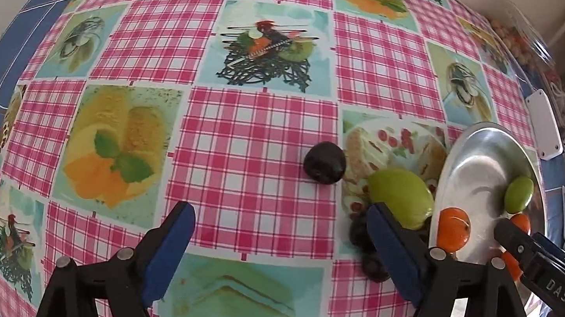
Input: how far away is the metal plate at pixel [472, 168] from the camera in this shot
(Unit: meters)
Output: 0.188 m
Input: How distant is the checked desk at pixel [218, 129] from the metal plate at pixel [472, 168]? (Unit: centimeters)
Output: 25.0 cm
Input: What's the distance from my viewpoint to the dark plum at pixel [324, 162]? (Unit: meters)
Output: 0.156 m
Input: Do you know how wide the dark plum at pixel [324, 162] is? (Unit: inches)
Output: 1.1 in
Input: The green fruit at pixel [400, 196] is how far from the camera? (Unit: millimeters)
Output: 139 mm
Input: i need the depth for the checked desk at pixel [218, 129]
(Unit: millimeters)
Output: 181 mm
